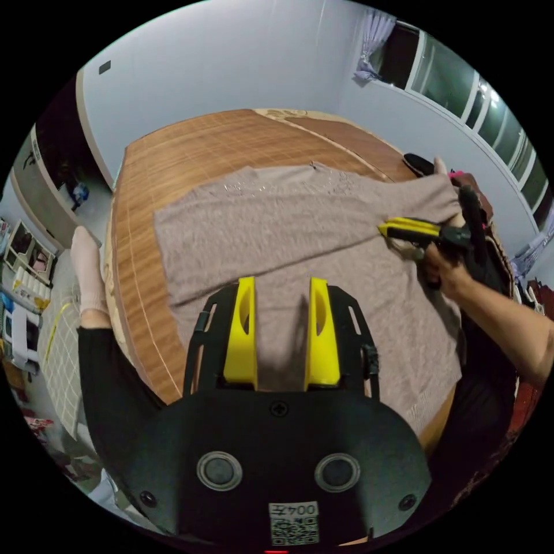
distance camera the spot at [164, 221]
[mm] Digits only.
278
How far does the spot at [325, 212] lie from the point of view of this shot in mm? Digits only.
341
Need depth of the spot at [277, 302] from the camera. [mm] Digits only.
249
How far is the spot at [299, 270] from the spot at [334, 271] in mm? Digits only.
66
